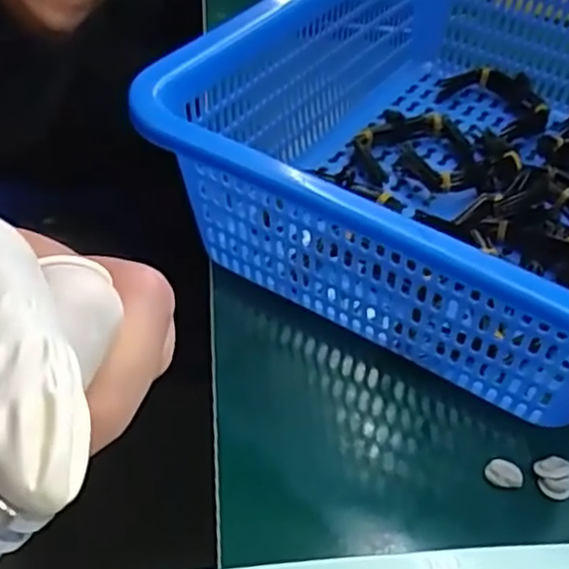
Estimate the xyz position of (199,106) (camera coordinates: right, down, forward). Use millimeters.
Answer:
(-56, -117, 496)

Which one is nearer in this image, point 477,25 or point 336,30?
point 336,30

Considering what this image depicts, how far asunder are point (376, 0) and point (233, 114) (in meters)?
0.214

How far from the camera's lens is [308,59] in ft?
1.978

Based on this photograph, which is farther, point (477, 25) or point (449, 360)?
point (477, 25)

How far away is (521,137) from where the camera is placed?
66.1 cm

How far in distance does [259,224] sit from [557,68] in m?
0.402

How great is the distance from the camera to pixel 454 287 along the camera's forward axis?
0.392m

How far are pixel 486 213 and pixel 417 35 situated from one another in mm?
252

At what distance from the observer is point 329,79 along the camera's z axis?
2.128ft

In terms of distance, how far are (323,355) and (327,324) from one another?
0.024 meters

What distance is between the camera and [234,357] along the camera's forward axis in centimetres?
47.9

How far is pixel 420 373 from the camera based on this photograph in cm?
47.3

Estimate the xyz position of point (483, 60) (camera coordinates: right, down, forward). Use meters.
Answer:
(0.196, -0.218, 0.740)

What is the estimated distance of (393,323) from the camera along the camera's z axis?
452 mm

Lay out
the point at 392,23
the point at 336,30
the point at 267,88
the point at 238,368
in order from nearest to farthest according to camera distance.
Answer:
the point at 238,368 < the point at 267,88 < the point at 336,30 < the point at 392,23

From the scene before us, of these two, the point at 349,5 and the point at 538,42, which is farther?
the point at 538,42

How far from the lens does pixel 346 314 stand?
472 millimetres

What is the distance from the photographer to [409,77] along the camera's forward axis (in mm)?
746

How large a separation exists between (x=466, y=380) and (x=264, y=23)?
0.930ft

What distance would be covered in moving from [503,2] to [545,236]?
0.288 m

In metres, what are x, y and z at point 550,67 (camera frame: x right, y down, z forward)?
(0.251, -0.202, 0.706)

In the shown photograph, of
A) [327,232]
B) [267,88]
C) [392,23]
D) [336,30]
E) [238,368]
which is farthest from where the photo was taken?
[392,23]
